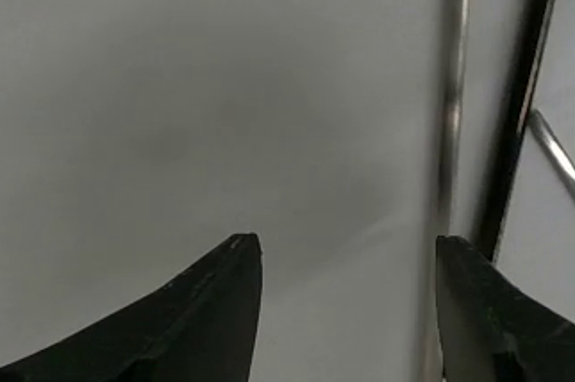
Input: How much farther forward along the gripper's pointing direction is the black stick @ [545, 4] than the fingertips (mm)? Return JSON.
Output: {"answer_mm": 41}
Input: In which direction and by how much should the end effector translate sideways to align with the black stick @ [545, 4] (mm)? Return JSON. Use signs: + is right.
Output: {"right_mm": 44}
